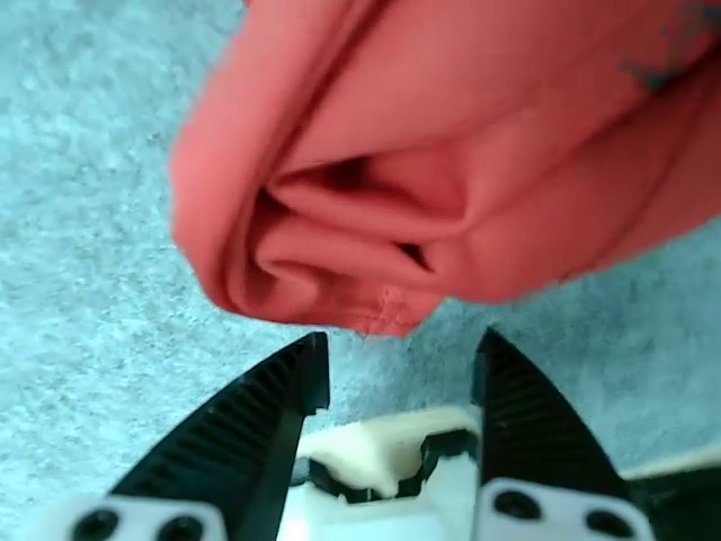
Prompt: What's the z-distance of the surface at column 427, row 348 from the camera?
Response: 14.8 cm

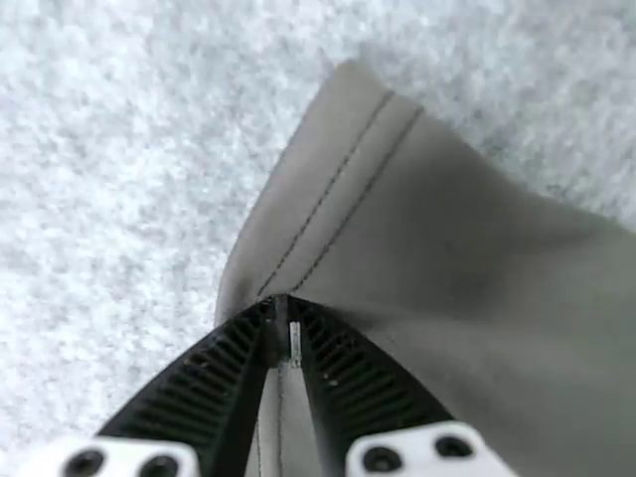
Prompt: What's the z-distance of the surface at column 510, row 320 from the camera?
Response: 12.4 cm

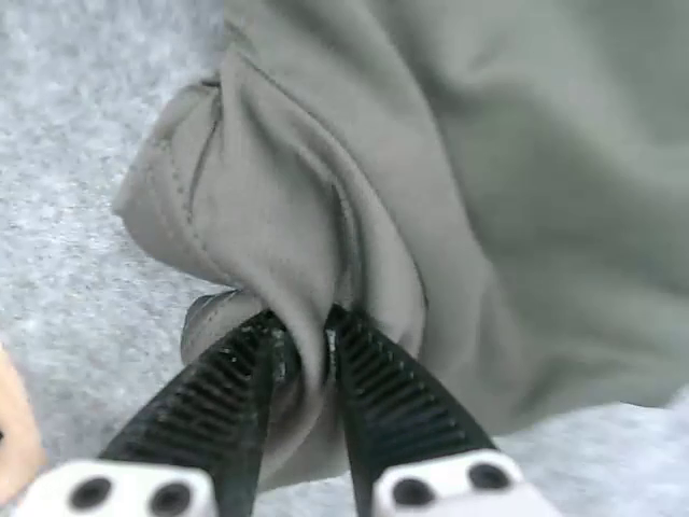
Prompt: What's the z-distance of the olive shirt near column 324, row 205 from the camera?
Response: 13.7 cm

